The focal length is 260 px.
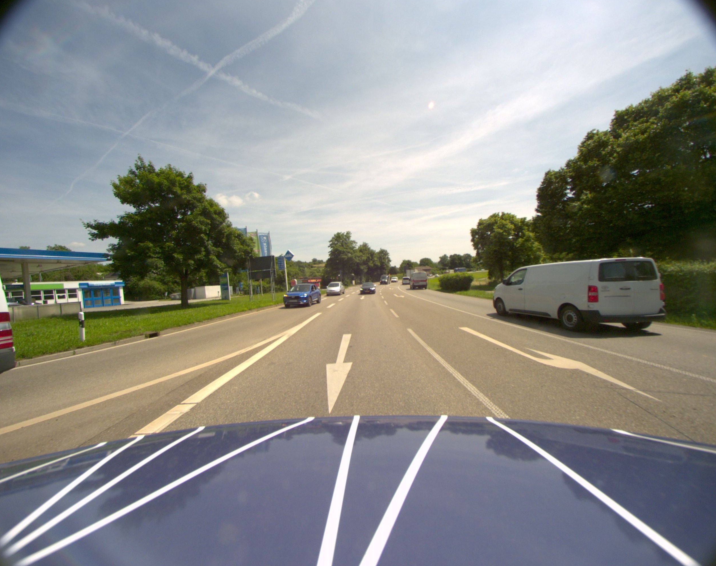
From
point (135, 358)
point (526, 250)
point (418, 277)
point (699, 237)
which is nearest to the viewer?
point (135, 358)

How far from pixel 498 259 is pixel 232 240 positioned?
92.8 feet

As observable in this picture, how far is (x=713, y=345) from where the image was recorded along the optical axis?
5677 millimetres

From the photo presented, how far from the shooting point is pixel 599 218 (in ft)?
40.4

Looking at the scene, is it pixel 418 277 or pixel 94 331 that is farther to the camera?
pixel 418 277

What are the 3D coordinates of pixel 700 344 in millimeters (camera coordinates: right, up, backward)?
(7661, -1372, -5777)

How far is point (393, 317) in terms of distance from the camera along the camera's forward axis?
11619 mm

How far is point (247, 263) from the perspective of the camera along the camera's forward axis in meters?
24.5

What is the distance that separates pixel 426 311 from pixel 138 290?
6913 centimetres

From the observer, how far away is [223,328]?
11.5 m

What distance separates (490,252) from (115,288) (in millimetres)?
54381

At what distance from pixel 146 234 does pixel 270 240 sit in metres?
19.3

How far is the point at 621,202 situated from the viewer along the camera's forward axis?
35.5 ft

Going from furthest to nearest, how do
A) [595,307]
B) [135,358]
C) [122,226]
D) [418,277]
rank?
[418,277]
[122,226]
[135,358]
[595,307]

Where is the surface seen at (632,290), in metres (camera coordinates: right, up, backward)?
(5.71, -0.16, -5.38)

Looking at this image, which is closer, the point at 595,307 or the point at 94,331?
the point at 595,307

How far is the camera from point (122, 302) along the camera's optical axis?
40959 millimetres

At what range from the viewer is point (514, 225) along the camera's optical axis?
28.9 meters

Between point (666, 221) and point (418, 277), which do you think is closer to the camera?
point (666, 221)

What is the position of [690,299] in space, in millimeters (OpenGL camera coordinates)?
(6806, -349, -5308)

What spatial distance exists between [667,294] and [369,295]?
2357 centimetres

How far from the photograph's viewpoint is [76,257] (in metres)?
21.8

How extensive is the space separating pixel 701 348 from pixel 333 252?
6368cm
